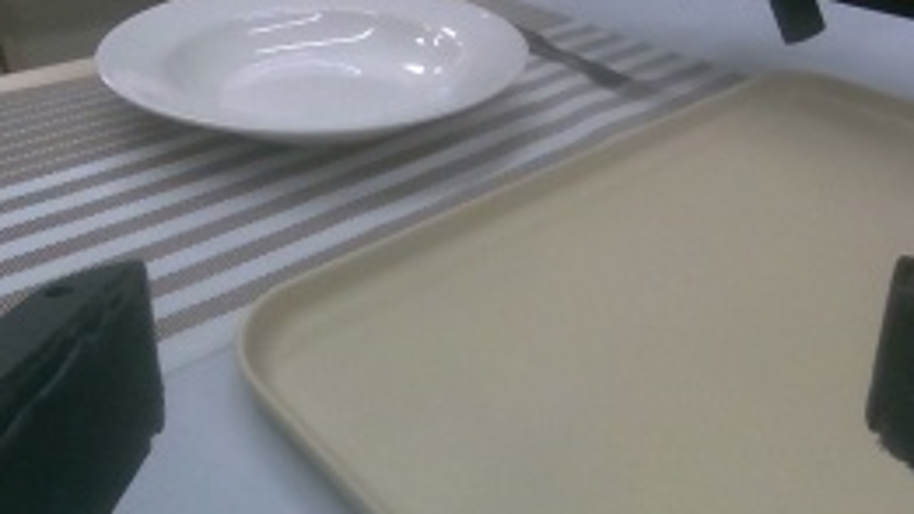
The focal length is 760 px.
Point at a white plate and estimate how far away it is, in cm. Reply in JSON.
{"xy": [302, 57], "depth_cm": 43.9}
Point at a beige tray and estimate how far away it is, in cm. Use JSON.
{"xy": [565, 375], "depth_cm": 23.7}
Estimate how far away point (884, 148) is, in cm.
37.8
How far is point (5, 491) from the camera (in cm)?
6.2
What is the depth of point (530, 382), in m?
0.234
